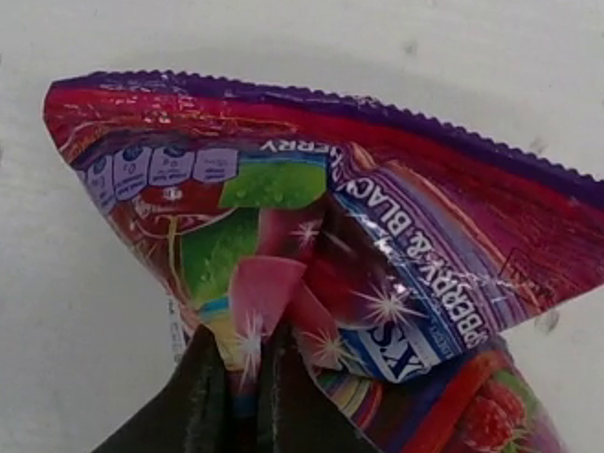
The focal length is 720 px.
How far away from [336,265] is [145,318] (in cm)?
6.1

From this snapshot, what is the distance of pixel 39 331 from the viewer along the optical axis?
0.174m

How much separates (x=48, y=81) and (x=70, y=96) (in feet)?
0.094

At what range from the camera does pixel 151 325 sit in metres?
0.177

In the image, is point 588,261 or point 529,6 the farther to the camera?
point 529,6

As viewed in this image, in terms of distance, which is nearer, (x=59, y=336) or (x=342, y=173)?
(x=342, y=173)

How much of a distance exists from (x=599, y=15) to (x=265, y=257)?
0.121 metres

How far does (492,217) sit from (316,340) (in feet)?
0.143

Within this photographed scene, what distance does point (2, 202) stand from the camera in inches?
6.76

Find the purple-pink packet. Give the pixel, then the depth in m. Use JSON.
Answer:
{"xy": [395, 244], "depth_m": 0.139}

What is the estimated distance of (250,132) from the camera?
5.57 inches

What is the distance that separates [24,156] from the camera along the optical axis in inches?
6.77

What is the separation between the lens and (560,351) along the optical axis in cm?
19.1

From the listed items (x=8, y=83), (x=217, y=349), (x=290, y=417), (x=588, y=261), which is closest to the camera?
(x=290, y=417)

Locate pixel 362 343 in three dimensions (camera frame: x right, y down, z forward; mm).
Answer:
(12, 23, 139)

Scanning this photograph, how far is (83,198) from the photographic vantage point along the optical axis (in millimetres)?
174

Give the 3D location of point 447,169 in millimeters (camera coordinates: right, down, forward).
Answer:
(30, -12, 147)

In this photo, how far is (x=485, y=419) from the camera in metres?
0.144
